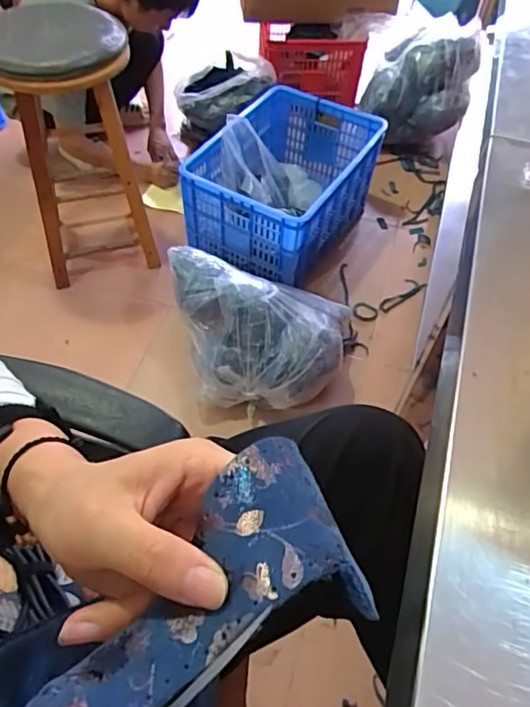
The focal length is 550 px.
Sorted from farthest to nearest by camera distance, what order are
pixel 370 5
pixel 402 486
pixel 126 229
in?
1. pixel 370 5
2. pixel 126 229
3. pixel 402 486

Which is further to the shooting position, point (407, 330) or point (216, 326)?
point (407, 330)

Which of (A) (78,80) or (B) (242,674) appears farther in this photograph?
(A) (78,80)

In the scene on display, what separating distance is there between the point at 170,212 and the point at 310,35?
83.5cm

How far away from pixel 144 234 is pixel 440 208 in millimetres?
929

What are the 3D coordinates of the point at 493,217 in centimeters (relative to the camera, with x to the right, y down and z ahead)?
(21.9, -13.1, 53.2)

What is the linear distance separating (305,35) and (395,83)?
0.391 m

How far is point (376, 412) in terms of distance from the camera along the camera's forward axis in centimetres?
54.0

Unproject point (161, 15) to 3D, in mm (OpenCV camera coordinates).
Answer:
(-267, -871, 1368)

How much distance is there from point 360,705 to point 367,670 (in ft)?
0.171

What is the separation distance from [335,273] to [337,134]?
1.415 ft

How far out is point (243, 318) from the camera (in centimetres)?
116.1

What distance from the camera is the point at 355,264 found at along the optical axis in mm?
1591

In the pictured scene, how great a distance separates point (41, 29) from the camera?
3.632 feet

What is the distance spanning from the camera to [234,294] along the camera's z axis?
115.2 cm

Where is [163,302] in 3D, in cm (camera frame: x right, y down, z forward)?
(-27.0, -13.7, 145.1)

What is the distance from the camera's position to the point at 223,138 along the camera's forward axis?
1.430 m

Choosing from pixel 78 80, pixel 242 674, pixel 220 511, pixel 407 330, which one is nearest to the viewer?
pixel 220 511

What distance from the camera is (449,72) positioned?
171.1cm

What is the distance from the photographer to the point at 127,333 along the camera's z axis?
1.431m

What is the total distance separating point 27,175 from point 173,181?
535 millimetres

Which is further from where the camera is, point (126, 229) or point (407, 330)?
point (126, 229)

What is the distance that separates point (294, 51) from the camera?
6.218 ft
